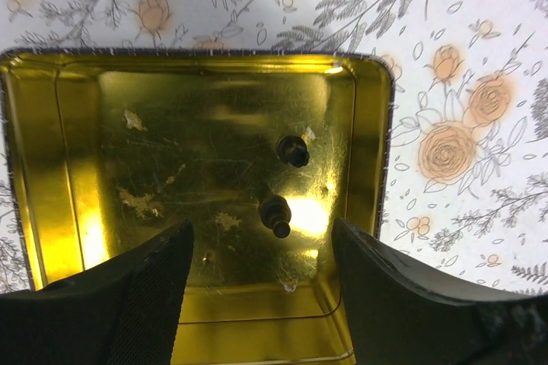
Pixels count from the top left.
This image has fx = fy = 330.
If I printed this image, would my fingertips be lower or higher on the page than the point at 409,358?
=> higher
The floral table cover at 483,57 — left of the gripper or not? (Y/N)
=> N
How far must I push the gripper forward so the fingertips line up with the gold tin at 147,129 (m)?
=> ~0.065 m
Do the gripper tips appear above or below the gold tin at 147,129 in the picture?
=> below
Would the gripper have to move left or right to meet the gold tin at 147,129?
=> left
